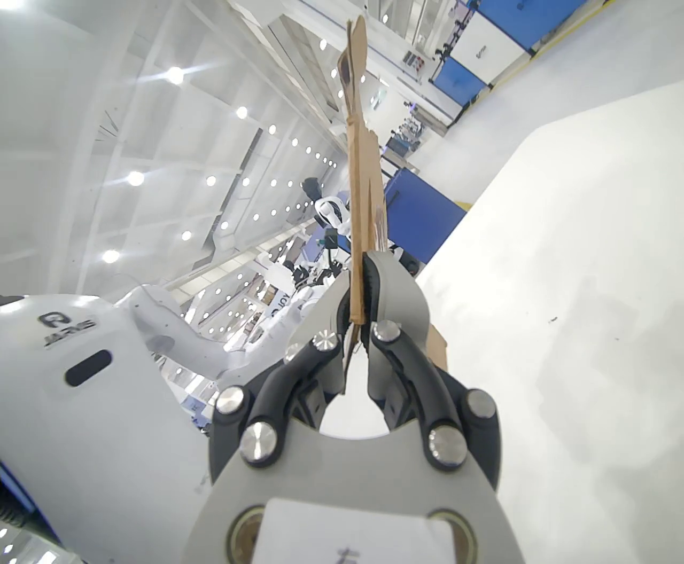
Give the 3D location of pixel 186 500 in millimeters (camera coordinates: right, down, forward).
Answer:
(-224, 319, 323)

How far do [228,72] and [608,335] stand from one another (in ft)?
21.052

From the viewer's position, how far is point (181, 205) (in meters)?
5.500

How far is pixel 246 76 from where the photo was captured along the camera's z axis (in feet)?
16.721

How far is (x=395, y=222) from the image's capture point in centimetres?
164.0

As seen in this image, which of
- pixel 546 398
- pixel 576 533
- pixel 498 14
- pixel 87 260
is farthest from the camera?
pixel 87 260

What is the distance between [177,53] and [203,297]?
514.6 centimetres

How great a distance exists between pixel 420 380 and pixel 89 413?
0.441 m

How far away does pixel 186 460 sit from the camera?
360 mm

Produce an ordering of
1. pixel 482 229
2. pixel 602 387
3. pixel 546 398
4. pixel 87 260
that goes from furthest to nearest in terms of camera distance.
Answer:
pixel 87 260, pixel 482 229, pixel 546 398, pixel 602 387

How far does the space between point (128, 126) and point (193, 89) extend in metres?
1.310

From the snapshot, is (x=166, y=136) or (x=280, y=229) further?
(x=280, y=229)

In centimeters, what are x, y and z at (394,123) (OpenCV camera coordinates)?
(119.7, -379.6, 663.5)

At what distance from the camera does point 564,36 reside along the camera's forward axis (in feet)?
9.899

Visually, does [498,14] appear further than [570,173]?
Yes

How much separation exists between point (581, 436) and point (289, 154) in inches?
314.53

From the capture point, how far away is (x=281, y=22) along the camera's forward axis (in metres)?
4.767

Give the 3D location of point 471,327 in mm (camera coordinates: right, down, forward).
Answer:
(213, 100, 444)

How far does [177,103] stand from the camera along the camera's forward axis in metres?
4.214

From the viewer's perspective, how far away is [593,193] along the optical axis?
36.9 centimetres

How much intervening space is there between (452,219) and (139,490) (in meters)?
1.765

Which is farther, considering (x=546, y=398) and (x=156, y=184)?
(x=156, y=184)

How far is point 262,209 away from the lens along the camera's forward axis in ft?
24.142
